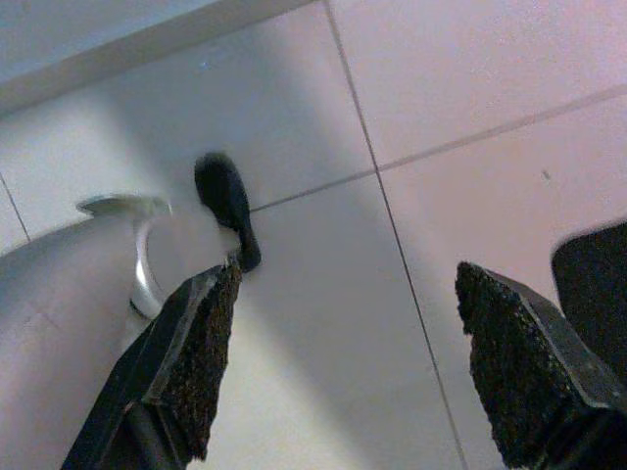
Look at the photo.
Q: Checking: how far is point <183, 429> from my camera right now?
A. 4.4 inches B. 2.9 inches
A: B
Q: Checking: how far is point <254, 200> from my camera right now?
A. 13.2 inches B. 7.1 inches C. 24.3 inches
A: C
Q: Checking: how far is point <388, 286> from my camera right now?
A. 25.1 inches B. 37.7 inches
A: A
Q: Checking: how far is point <563, 300> from my camera right now?
A. 24.5 inches B. 16.1 inches
A: A
